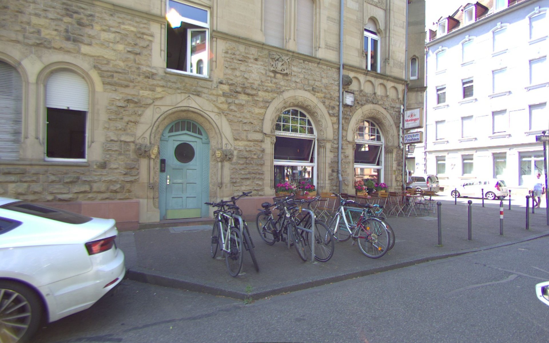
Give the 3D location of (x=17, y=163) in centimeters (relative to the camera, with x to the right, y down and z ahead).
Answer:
(-554, -20, 601)

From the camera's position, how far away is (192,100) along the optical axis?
7807mm

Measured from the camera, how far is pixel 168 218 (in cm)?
788

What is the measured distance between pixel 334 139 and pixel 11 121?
889cm

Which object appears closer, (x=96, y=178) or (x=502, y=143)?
(x=96, y=178)

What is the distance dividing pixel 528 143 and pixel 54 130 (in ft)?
103

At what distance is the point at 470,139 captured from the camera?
2690 centimetres

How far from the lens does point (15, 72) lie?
20.1 feet

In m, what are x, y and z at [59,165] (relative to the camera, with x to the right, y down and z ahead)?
(-4.91, -0.18, 6.38)

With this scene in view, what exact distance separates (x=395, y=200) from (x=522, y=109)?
21.7m

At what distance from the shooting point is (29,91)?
6.12 metres

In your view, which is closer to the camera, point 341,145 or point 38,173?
point 38,173

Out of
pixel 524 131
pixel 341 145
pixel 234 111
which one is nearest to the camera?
pixel 234 111

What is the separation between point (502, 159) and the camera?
25003 millimetres

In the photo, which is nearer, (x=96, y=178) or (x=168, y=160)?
(x=96, y=178)

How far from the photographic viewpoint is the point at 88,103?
6643 millimetres

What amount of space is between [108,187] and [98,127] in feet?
4.54

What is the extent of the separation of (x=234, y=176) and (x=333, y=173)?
12.4 ft

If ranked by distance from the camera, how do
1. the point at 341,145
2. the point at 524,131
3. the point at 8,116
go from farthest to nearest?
the point at 524,131 > the point at 341,145 > the point at 8,116

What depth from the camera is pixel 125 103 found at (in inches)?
274

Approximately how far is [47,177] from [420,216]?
10.9 m

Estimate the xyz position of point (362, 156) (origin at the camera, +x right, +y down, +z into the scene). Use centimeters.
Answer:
(424, -81, 1394)

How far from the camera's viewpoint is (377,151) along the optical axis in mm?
11972
